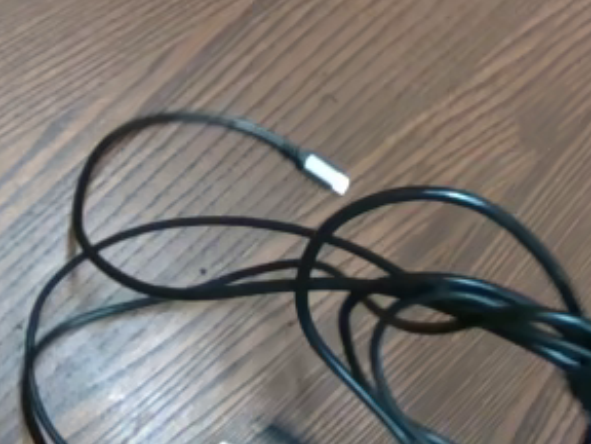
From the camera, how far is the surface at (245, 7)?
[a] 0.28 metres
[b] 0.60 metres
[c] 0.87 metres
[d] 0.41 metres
d

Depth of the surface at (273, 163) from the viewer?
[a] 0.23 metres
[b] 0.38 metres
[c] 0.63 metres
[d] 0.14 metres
b

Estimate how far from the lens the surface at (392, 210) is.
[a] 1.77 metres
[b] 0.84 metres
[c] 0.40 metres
c

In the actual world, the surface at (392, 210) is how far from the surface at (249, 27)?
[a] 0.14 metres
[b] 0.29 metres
a

